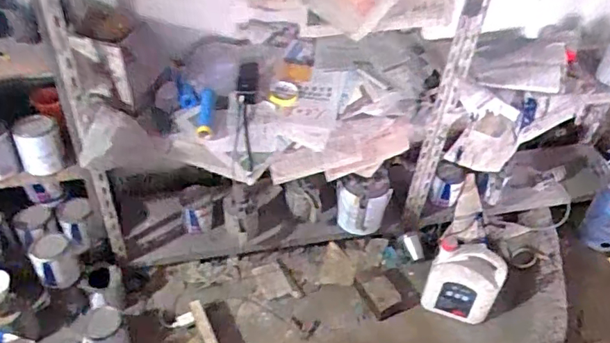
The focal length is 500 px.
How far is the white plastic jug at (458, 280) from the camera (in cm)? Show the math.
Edge pixels: (480, 243), (455, 319)
Real size ~ 24.8 cm
Size in pixels = sqrt((480 - 455)**2 + (319 - 243)**2) = 80 px
Distance = focal length * real size / size in pixels = 500 * 24.8 / 80 = 155.0 cm
